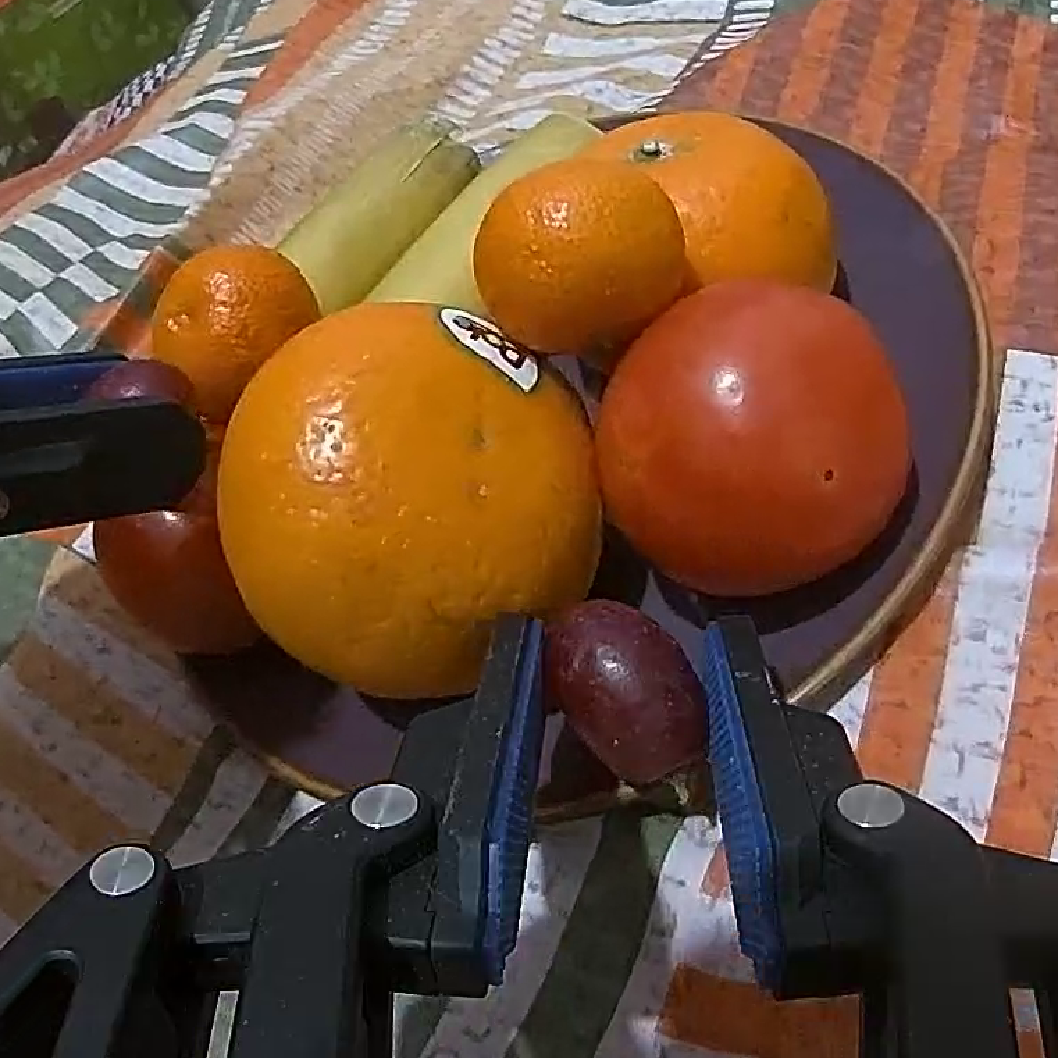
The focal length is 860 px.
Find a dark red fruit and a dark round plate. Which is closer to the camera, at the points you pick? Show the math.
Dark red fruit: pixel (620, 679), depth ≈ 11.1 cm
Dark round plate: pixel (334, 741), depth ≈ 14.3 cm
Depths: 11.1 < 14.3
Answer: dark red fruit
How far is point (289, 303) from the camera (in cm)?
15.9
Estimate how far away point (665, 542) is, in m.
0.130
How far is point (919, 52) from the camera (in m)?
0.260
